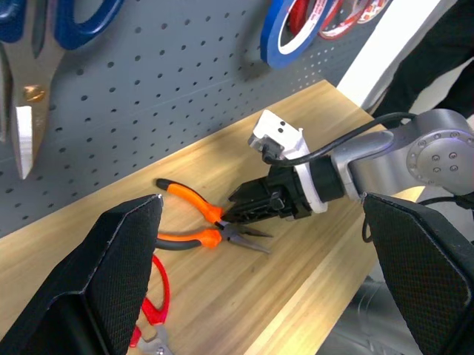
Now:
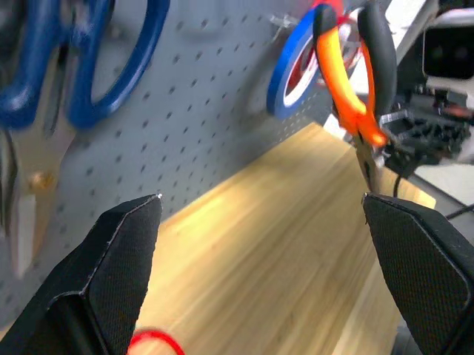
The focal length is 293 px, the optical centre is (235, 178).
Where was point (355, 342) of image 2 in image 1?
[323, 282]
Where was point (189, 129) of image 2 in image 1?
[184, 69]
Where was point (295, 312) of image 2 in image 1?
[272, 250]
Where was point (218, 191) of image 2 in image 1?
[217, 136]
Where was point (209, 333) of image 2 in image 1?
[190, 257]
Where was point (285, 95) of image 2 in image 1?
[280, 43]
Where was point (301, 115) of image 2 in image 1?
[310, 70]
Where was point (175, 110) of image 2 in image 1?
[168, 48]
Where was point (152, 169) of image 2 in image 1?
[147, 105]
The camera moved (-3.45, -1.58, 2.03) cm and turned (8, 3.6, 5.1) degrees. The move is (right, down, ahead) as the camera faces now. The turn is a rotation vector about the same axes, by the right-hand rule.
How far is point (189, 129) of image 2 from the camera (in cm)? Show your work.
In image 1: (184, 69)
Lens distortion: small
With the camera's turn undone = (184, 69) rotated by (-8, -3.6, -5.1) degrees = (160, 118)
Shift in x = 160 - 189 = -29 px
Pixels from centre = 160 - 235 = -75 px
Depth = (focal length * move right - pixels from centre * move ahead) / shift = (293 * (-3.45) - (-75) * 2.03) / (-29) = (-1010.85 - (-152.25)) / (-29) = -858.6 / (-29) = 29.6 cm
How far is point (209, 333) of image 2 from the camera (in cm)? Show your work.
In image 1: (190, 257)
Lens distortion: small
With the camera's turn undone = (190, 257) rotated by (-8, -3.6, -5.1) degrees = (178, 309)
Shift in x = 178 - 209 = -31 px
Pixels from centre = 178 - 235 = -57 px
Depth = (focal length * move right - pixels from centre * move ahead) / shift = (293 * (-3.45) - (-57) * 2.03) / (-31) = (-1010.85 - (-115.71)) / (-31) = -895.14 / (-31) = 28.9 cm
